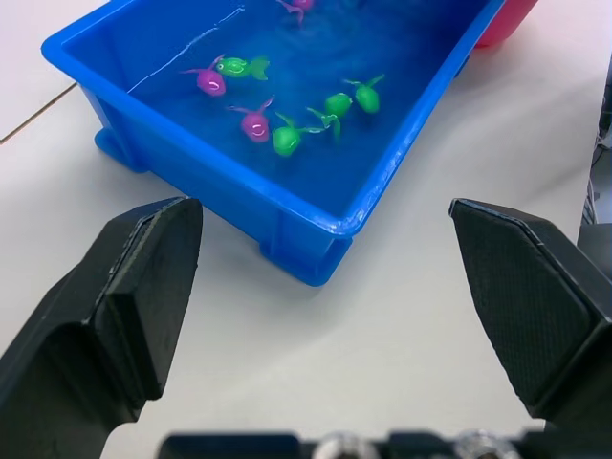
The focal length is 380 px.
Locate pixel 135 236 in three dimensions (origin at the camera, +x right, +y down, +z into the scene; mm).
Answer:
(-31, 2, 68)

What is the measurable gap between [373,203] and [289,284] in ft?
0.275

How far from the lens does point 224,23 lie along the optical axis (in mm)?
301

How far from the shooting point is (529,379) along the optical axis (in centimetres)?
6.9

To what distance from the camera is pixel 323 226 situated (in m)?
0.174

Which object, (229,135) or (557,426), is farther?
(229,135)

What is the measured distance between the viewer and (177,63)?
27.8 cm

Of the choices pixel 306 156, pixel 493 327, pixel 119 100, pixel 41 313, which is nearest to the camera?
pixel 41 313

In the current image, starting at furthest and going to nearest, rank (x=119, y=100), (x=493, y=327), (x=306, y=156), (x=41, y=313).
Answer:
(x=306, y=156) > (x=119, y=100) > (x=493, y=327) > (x=41, y=313)

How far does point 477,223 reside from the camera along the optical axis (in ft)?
0.285

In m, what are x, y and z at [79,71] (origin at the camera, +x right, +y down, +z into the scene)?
(-0.119, -0.083, 0.196)

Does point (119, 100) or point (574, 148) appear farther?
point (574, 148)

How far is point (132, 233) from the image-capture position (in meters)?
0.069

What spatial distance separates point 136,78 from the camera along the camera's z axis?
0.859 ft

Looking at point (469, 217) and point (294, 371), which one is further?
point (294, 371)

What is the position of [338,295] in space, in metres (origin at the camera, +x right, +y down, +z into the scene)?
(0.020, 0.043, 0.238)

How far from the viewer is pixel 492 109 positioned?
337 mm

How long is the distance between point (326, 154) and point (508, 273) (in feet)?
0.653

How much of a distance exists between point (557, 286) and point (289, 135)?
21.0 cm

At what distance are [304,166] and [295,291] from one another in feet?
0.275

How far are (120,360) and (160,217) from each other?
2.7 centimetres

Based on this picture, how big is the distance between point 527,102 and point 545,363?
356mm

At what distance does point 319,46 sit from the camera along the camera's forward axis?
0.311 meters
